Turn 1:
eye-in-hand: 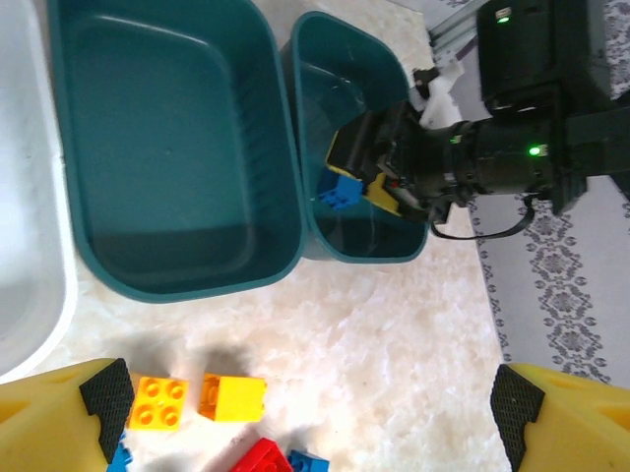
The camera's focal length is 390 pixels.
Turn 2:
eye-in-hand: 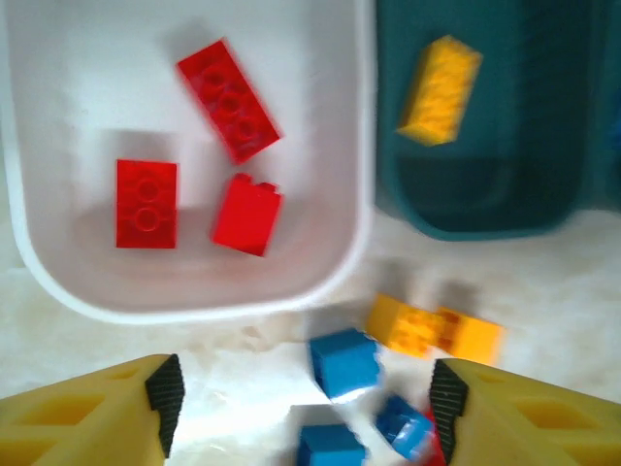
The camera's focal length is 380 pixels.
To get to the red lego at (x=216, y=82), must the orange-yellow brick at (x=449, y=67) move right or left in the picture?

left

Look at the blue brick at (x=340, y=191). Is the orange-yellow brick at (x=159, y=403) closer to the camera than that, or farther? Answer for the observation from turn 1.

closer

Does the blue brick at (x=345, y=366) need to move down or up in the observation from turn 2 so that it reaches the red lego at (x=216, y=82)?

up

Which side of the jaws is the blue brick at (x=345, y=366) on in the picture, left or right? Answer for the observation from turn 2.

right

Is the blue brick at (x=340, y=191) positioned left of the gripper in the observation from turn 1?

no

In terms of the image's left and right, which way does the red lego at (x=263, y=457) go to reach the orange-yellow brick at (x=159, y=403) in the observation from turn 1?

left

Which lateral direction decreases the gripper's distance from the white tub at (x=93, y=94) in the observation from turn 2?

left

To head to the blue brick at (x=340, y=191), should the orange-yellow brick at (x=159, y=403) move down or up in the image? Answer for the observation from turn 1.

up

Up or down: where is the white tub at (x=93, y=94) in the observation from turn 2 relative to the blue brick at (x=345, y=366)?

up

